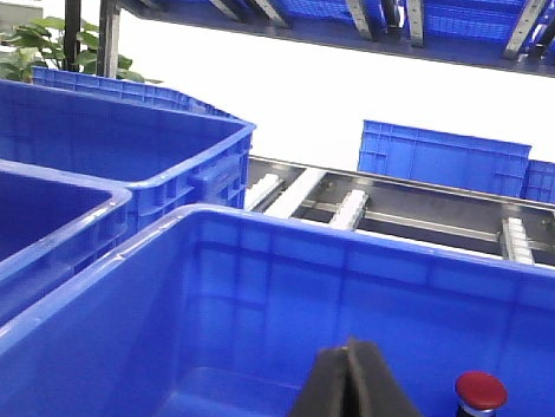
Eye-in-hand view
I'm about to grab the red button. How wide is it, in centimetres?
4

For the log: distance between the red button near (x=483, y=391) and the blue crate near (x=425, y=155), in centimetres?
77

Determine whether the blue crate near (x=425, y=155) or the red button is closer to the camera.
red button

